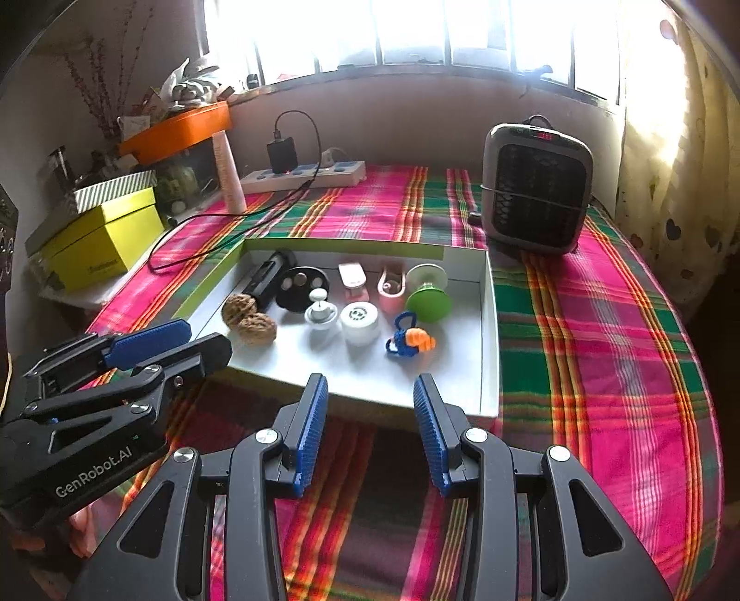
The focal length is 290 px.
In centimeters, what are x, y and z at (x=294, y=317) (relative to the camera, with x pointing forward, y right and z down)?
(23.1, -6.0, 0.7)

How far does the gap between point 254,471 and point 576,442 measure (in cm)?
18.1

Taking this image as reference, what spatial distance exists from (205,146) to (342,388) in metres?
0.611

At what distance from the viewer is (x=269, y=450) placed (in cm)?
7.2

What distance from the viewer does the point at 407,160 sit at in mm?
539

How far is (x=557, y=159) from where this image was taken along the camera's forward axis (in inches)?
7.64

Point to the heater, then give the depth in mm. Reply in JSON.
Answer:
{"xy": [536, 184], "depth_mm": 219}

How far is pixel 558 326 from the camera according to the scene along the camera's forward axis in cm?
19.5

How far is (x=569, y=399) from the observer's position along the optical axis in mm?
151

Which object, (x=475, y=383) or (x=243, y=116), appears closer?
(x=475, y=383)

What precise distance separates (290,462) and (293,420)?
0.018m

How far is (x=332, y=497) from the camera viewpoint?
0.131m

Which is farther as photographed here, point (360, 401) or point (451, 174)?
point (451, 174)

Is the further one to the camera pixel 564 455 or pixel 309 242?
pixel 309 242

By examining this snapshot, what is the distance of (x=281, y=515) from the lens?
0.403 feet

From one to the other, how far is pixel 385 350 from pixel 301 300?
80 mm

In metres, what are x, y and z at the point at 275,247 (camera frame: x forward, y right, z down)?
(0.273, -0.093, -0.064)

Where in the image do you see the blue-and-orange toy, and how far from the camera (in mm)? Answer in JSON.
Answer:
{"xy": [410, 340], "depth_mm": 181}

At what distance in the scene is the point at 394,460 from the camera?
0.144m
